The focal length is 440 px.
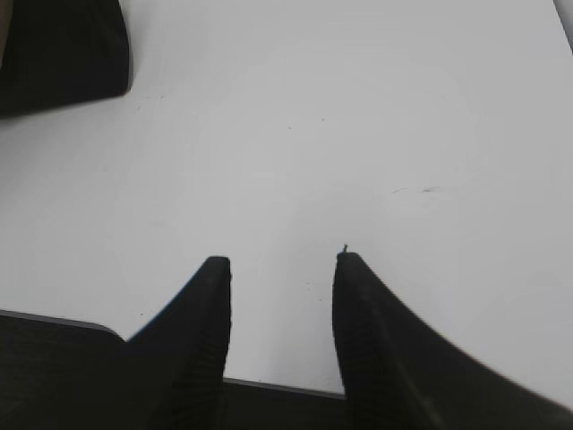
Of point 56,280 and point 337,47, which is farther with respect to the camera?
point 337,47

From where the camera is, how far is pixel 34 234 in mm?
359

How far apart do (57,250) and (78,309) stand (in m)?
0.06

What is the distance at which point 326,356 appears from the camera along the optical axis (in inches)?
12.15

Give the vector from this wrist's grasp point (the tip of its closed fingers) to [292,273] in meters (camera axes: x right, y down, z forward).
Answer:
(0.004, 0.033, 0.219)

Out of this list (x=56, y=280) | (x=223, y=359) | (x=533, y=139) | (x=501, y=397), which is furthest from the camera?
(x=533, y=139)

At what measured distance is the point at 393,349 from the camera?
75mm

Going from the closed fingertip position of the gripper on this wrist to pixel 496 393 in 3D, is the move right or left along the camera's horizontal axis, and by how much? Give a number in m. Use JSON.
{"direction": "right", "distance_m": 0.030}

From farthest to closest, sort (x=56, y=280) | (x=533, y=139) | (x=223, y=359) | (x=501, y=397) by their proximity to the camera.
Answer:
(x=533, y=139) → (x=56, y=280) → (x=223, y=359) → (x=501, y=397)

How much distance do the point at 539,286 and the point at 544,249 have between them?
0.109 ft

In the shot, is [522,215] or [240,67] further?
[240,67]

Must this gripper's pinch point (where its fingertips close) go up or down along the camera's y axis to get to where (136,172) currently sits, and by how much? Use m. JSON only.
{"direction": "up", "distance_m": 0.049}

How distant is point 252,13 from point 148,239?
0.29m

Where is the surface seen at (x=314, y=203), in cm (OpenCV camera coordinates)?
(2.2, 0.4, 37.3)

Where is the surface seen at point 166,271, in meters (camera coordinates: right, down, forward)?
(-0.095, 0.057, 0.341)

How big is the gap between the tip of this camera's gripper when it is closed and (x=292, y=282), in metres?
0.22

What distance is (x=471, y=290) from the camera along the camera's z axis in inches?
13.13

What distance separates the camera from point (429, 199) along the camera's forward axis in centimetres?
37.6

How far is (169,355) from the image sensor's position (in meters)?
0.07

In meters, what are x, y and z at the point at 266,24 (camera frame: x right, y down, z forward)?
(-0.025, -0.195, 0.495)

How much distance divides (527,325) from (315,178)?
196mm

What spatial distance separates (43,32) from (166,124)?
0.13 m

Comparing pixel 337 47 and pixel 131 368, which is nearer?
pixel 131 368

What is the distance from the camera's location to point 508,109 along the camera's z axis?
0.43 meters

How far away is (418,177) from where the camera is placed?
1.270ft

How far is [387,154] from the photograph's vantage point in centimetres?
40.1

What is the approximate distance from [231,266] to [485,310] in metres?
0.19
